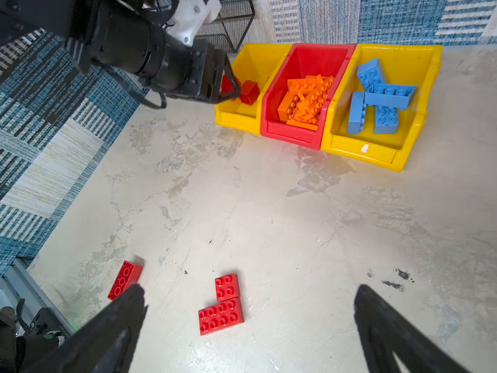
grip width for the small glossy red brick at [226, 283]: 0.037 meters
longest extent of the yellow bin at [410, 63]: 0.183 meters
estimated depth of the small glossy red brick at [226, 283]: 0.333 meters
